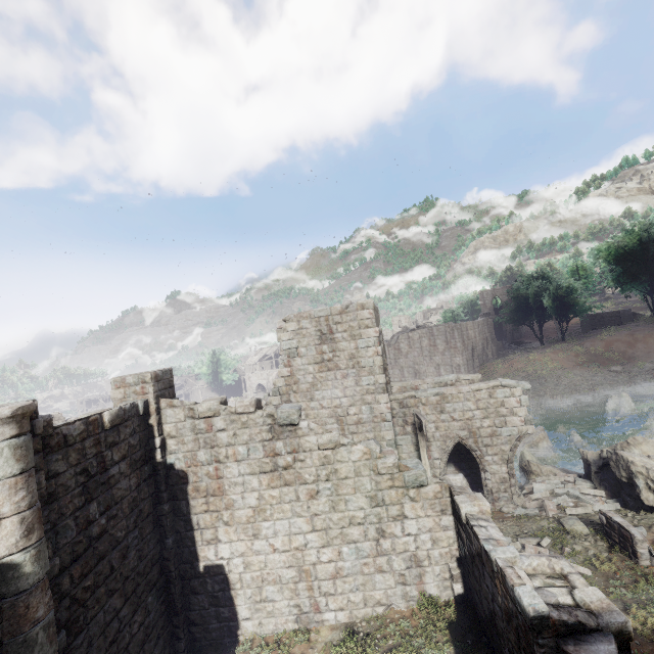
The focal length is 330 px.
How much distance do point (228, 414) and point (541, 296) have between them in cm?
5084

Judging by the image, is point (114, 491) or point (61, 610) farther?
point (114, 491)

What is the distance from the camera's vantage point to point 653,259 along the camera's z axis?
119 ft

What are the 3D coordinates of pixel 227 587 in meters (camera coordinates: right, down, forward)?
(-3.03, 7.91, 9.95)

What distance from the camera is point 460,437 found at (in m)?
14.8

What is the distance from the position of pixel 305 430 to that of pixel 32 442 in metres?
6.30

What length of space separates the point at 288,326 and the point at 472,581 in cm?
1100

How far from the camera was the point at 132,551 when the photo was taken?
862cm

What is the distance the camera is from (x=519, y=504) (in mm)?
14305

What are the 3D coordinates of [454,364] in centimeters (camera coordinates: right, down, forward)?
(1533, 449, 3941)

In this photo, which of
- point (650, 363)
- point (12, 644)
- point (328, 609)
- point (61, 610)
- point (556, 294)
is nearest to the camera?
point (12, 644)

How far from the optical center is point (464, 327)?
137 ft

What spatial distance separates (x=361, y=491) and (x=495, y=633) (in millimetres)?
4238

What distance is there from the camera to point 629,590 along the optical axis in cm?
874

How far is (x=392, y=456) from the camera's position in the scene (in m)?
10.0

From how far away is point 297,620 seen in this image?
9836 mm

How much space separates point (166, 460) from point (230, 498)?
2.34 metres

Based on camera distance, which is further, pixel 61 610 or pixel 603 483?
pixel 603 483

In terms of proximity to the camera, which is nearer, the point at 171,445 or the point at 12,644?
the point at 12,644

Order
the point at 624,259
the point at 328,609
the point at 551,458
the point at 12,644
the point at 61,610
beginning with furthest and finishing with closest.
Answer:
the point at 624,259
the point at 551,458
the point at 328,609
the point at 61,610
the point at 12,644

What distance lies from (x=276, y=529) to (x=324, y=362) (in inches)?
273

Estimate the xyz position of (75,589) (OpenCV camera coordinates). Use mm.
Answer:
(-5290, 5504, 6867)

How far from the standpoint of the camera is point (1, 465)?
546 centimetres
